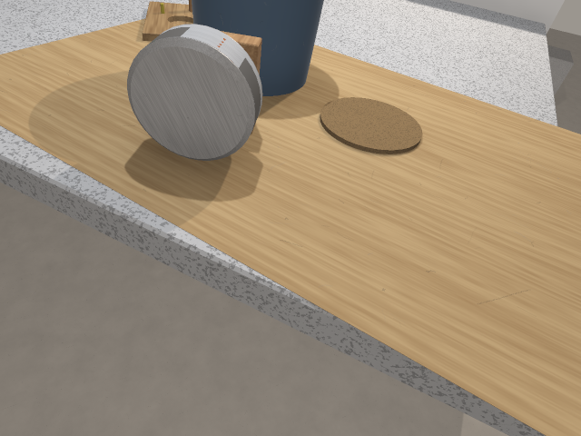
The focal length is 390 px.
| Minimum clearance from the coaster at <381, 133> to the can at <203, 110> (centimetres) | 7.6 |
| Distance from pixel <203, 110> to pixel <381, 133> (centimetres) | 16.2 |
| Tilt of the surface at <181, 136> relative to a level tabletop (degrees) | 90 |
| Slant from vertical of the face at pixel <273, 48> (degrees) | 4 |
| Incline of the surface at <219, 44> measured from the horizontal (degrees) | 22 |
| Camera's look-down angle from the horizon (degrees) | 42 |
